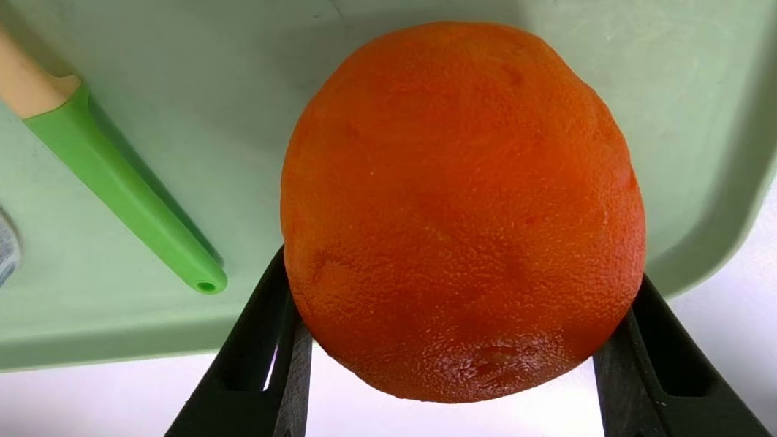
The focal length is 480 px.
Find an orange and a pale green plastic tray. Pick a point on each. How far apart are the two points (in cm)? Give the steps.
Orange: at (463, 209), depth ≈ 7.7 cm
Pale green plastic tray: at (204, 71), depth ≈ 12.2 cm
Offset in the image plane ≈ 7.4 cm
Depth offset = 12.2 - 7.7 = 4.5 cm
Total distance = sqrt(offset in the image plane^2 + depth offset^2) = sqrt(7.4^2 + 4.5^2) = 8.7 cm
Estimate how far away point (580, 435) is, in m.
0.275
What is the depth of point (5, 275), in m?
0.161
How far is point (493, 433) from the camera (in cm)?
27.4
